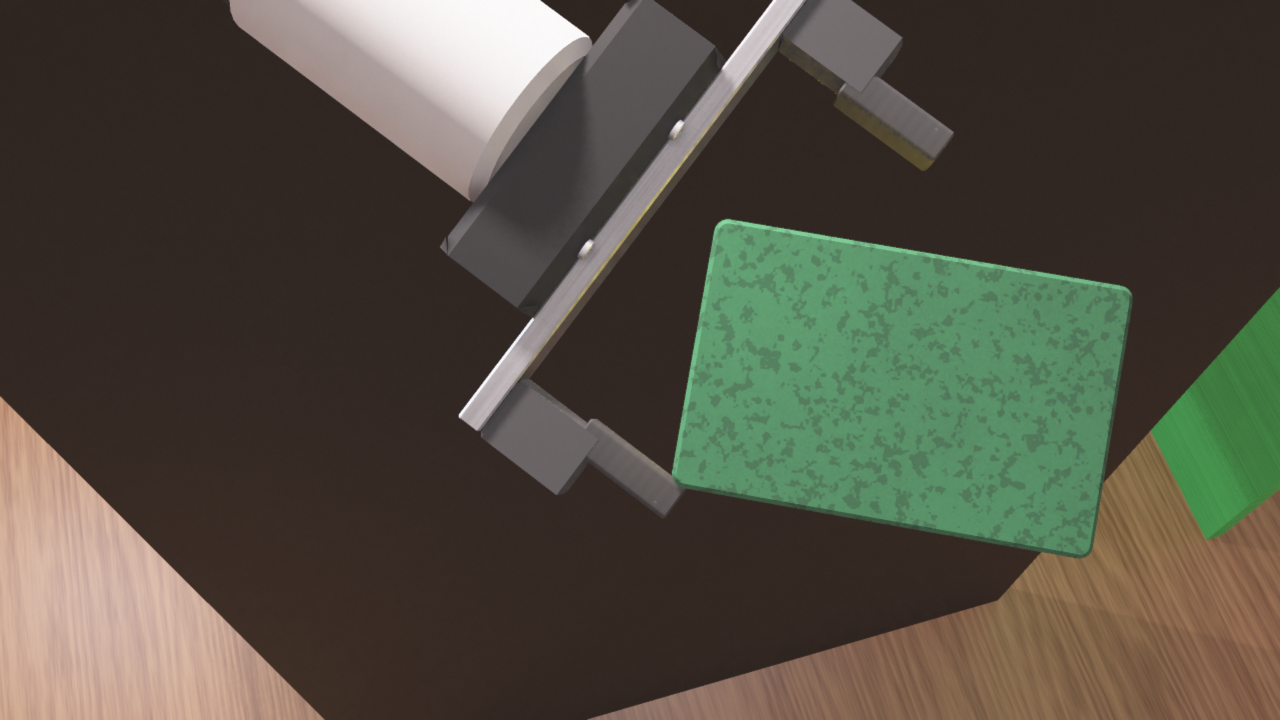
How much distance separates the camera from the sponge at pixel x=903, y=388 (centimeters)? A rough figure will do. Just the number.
28
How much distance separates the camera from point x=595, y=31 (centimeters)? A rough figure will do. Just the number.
42
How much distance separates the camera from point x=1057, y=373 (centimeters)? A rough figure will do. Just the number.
28
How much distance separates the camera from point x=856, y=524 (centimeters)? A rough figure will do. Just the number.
100
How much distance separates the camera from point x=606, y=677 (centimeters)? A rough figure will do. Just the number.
121
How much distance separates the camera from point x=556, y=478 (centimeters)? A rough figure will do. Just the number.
30
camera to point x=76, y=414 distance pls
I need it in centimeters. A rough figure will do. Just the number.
54
